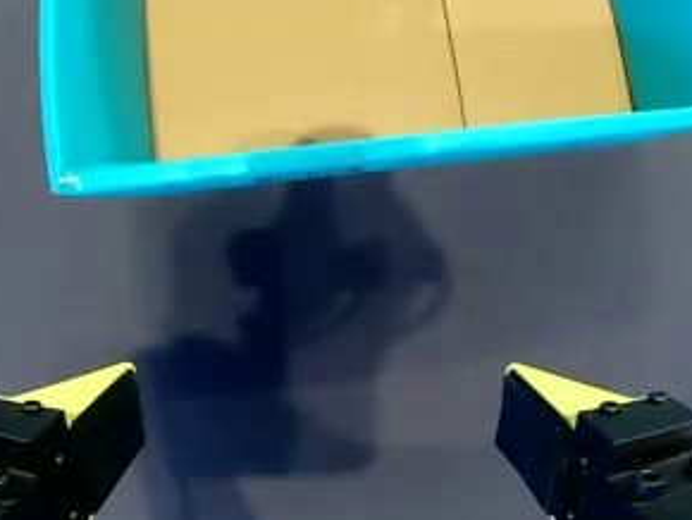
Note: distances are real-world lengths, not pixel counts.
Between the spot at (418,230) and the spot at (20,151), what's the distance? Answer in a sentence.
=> Between the spot at (418,230) and the spot at (20,151), the distance is 29.9 cm.
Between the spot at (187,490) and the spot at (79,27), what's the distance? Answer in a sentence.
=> Between the spot at (187,490) and the spot at (79,27), the distance is 33.7 cm.
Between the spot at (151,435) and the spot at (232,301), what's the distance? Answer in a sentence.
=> Between the spot at (151,435) and the spot at (232,301), the distance is 12.9 cm.
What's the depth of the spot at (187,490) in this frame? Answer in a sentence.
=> In this image, the depth of the spot at (187,490) is roughly 36.0 cm.
